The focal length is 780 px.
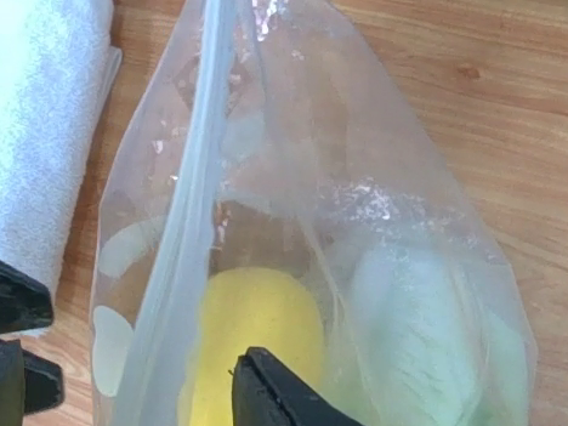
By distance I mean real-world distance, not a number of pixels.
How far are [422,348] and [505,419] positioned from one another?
0.04 m

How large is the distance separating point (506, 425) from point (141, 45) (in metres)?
0.25

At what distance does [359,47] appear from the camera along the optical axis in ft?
1.21

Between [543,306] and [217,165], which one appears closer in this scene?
[217,165]

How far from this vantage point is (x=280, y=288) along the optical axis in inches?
9.58

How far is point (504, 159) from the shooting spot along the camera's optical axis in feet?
1.18

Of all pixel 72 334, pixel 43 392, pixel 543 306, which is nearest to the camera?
pixel 43 392

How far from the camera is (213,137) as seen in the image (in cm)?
16.9

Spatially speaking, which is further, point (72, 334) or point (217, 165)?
point (72, 334)

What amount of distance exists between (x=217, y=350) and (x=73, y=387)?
183 millimetres

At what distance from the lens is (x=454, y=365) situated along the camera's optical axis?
27.7cm

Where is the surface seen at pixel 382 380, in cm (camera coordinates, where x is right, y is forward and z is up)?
(3.2, 27.3, -5.7)

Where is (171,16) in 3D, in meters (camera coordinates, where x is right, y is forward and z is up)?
(-0.058, 0.400, 0.099)

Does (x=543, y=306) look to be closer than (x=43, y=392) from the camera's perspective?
No

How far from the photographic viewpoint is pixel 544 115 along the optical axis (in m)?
0.36

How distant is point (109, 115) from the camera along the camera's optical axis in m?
0.40

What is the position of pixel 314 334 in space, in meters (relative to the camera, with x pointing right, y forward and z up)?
(0.009, 0.247, -0.038)

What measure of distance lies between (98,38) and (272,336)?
198mm

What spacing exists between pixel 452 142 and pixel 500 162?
2.2cm

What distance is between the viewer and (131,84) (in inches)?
15.72

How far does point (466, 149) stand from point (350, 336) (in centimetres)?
12.6

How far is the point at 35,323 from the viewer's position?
0.19 m

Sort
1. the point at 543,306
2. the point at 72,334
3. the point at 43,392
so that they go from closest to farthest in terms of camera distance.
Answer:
1. the point at 43,392
2. the point at 543,306
3. the point at 72,334
